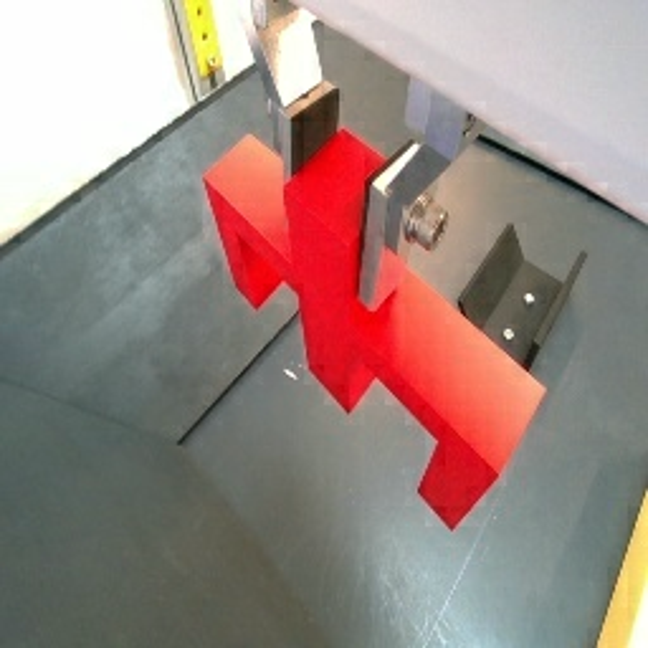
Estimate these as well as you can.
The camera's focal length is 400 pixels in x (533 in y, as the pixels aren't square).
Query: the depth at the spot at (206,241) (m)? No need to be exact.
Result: Its depth is about 0.43m.
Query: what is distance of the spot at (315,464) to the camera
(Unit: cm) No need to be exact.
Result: 39cm, roughly.
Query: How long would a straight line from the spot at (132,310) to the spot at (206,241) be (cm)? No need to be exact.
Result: 9cm or so.
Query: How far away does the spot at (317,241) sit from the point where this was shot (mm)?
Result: 145mm from the camera.
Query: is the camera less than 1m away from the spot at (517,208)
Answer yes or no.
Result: yes
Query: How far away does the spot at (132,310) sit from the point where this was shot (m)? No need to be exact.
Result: About 0.39m.
